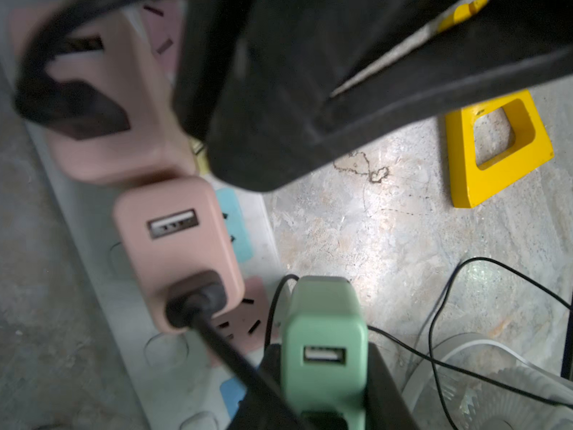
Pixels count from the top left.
Operator: From fingertips to the green USB plug block at pixel (x=324, y=328), what's the distance? [meters]
Robot: 0.039 meters
